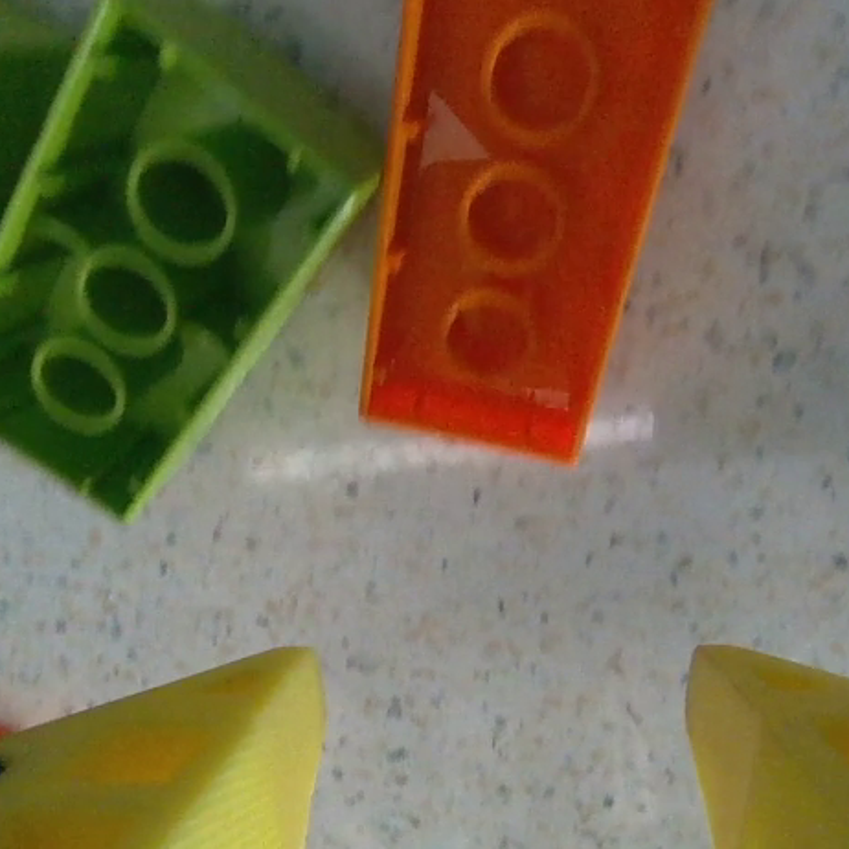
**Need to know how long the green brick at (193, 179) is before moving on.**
6 cm.

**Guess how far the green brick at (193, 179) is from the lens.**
9 cm.

